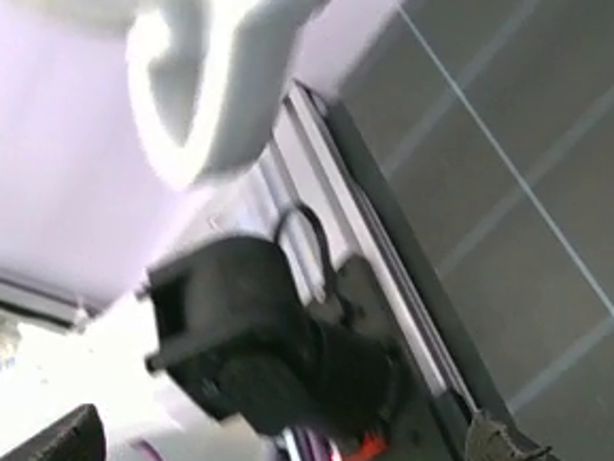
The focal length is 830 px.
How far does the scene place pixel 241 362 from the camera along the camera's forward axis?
0.38 metres

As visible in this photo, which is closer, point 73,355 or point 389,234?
point 73,355

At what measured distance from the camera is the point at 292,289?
411mm

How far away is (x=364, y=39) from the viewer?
67.9cm

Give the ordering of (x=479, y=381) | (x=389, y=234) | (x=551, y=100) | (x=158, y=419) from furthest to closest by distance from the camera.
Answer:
1. (x=389, y=234)
2. (x=551, y=100)
3. (x=479, y=381)
4. (x=158, y=419)

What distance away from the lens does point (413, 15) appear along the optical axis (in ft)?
2.00

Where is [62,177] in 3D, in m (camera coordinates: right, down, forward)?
(-0.205, -0.043, 0.707)

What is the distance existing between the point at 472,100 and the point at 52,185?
367 millimetres

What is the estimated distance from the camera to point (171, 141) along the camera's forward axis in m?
0.15

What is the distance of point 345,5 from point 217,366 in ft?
1.22

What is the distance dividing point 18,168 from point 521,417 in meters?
0.47

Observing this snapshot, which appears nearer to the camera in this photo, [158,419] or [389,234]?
[158,419]

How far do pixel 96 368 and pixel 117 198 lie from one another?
1.153 feet

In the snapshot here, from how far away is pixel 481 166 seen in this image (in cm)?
49.7

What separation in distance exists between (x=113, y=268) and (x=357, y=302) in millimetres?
327

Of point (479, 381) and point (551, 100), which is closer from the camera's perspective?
point (479, 381)

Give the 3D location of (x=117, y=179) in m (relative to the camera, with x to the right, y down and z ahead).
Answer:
(-0.163, -0.042, 0.725)

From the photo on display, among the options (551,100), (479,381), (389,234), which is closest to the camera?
(479,381)

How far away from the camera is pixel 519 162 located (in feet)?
1.55

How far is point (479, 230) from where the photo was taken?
1.570 feet

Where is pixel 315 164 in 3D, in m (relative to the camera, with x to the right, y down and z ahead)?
(0.006, -0.048, 0.640)

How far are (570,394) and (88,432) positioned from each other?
0.979 feet

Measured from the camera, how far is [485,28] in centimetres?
54.0
